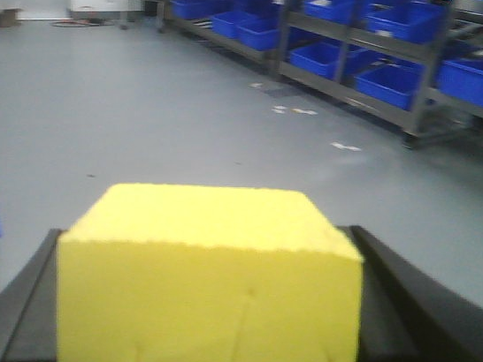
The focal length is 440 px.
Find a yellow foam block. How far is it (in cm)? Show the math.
Location: (206, 293)
Opposite edges: (57, 273), (362, 273)
Apparent size = 362 − 57 = 305 px
Physical size ≈ 5.2 cm
Distance = focal length × physical size ÷ apparent size = 440 × 5.2 ÷ 305 = 7.5 cm
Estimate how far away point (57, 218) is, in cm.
172.4
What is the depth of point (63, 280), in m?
0.073
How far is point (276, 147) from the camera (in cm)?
249.6
